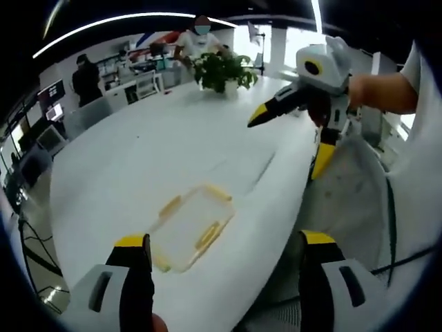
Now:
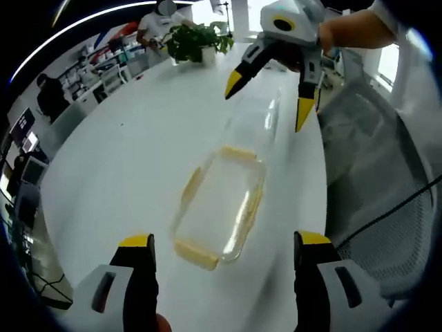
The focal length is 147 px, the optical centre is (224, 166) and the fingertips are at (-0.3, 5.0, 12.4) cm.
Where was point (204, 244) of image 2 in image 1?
[166, 254]
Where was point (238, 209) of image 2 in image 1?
[197, 236]
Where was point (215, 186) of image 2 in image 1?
[188, 214]
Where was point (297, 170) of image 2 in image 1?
[264, 220]
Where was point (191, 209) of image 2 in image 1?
[165, 226]
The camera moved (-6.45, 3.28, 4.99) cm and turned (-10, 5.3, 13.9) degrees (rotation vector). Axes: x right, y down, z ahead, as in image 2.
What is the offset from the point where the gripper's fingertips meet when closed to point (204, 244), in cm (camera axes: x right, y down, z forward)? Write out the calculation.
Same point in image 1: (166, 254)
Lens distortion: too large to triangulate
Estimated depth ~ 18.5 cm
Right of the camera ~ -2.8 cm
Down from the camera ~ 11.1 cm
Offset = (right, down, depth) - fingertips = (-2.8, 11.1, 18.5) - (-0.3, 5.0, 12.4) = (-2.5, 6.1, 6.1) cm
Between the fingers? no
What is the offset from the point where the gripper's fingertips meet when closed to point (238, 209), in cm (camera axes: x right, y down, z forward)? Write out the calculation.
Same point in image 1: (197, 236)
Lens distortion: small
Without the rotation = (197, 236) rotated by (10, -5.3, -13.9) degrees = (199, 213)
Parallax in x = 199 - 238 = -39 px
Pixels from centre = 199 - 224 = -25 px
Depth = (focal length * move right - pixels from centre * move ahead) / parallax = (147 * (-6.45) - (-25) * 4.99) / (-39) = (-948.15 - (-124.75)) / (-39) = -823.4 / (-39) = 21.1 cm
Right of the camera ~ 2.1 cm
Down from the camera ~ 6.4 cm
Offset = (right, down, depth) - fingertips = (2.1, 6.4, 21.1) - (-0.3, 5.0, 12.4) = (2.4, 1.4, 8.7) cm
Between the fingers? no
